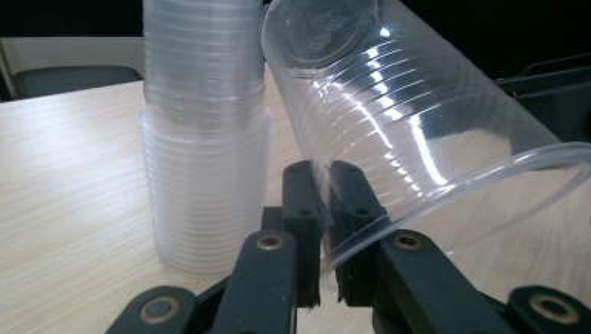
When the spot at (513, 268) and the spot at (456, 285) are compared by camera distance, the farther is the spot at (513, 268).
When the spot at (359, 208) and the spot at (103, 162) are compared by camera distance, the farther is the spot at (103, 162).
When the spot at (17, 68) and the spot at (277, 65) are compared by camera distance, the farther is the spot at (17, 68).
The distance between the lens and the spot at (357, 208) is 8.0 cm.
